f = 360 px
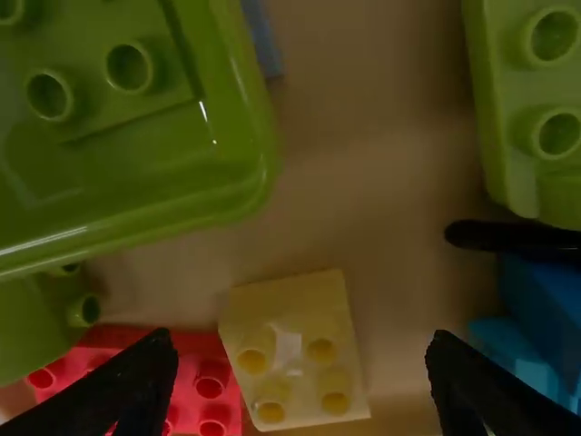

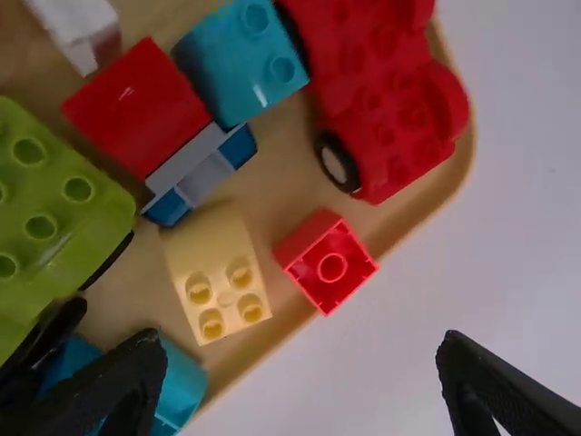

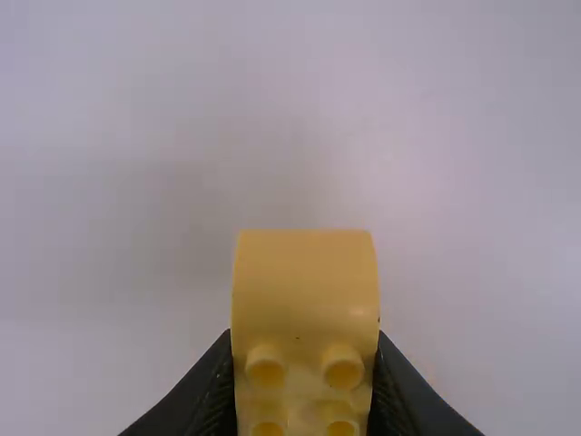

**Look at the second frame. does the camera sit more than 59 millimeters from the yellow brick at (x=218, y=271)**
yes

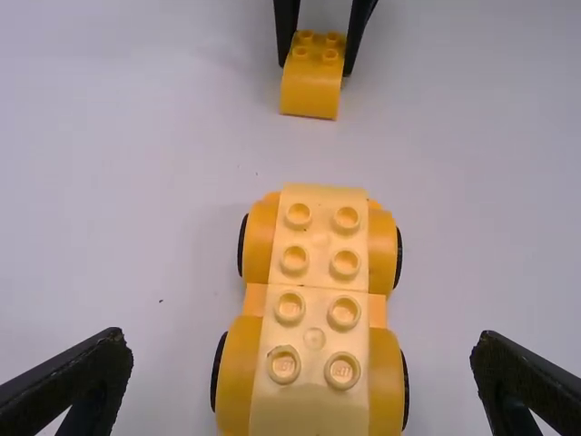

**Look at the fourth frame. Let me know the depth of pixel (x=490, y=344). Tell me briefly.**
Roughly 87 millimeters.

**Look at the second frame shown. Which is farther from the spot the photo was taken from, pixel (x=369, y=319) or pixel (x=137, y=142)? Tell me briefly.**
Farther: pixel (x=369, y=319)

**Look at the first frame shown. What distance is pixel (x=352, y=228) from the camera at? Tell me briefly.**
Its depth is about 93 millimeters.

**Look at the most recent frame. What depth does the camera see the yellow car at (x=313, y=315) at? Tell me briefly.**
It's 106 millimeters away.

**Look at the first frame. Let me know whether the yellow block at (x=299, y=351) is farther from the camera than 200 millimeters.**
no

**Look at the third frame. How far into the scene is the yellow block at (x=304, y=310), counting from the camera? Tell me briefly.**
I'd estimate 72 millimeters.

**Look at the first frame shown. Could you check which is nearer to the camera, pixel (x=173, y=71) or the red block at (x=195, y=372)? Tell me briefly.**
It's pixel (x=173, y=71).

